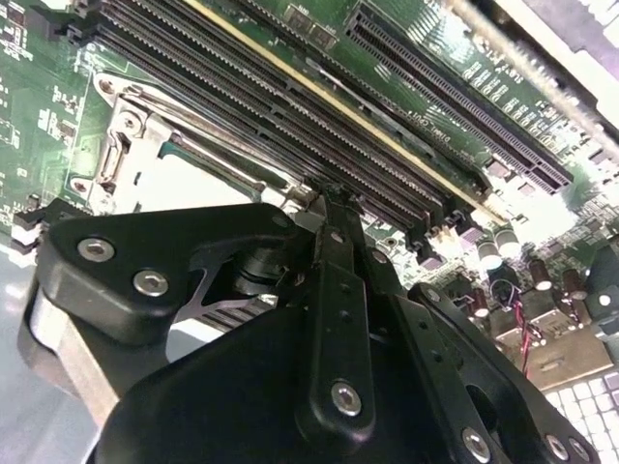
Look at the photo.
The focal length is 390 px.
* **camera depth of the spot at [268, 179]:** 6 inches
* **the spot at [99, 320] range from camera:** 3 inches
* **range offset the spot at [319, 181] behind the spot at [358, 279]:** 2 inches
